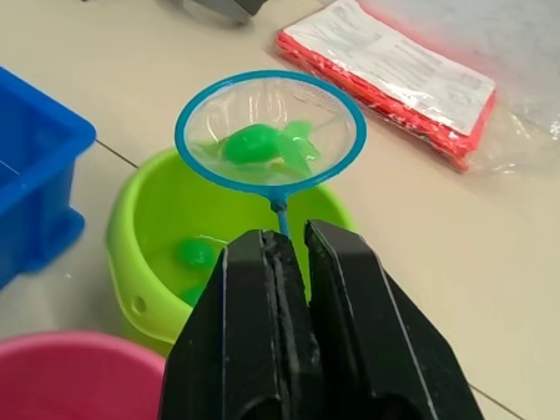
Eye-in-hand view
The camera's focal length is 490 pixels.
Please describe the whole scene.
A black gripper holds a blue-rimmed net with a green toy inside it, above a lime green tub that has more green items in it. A blue bin and a pink container are on the left, and a red and white packet in clear plastic lies on the pale tiled floor at the upper right.
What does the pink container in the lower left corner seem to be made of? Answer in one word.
Plastic
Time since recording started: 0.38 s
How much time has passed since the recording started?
0.38 seconds have passed since the recording started.
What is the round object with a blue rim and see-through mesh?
A small hand net
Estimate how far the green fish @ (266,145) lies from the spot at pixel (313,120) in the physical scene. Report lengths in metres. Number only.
0.024
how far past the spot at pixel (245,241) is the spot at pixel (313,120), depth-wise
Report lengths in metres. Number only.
0.124
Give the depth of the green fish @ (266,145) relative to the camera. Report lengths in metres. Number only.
0.195
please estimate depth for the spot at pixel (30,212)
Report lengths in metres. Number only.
0.207
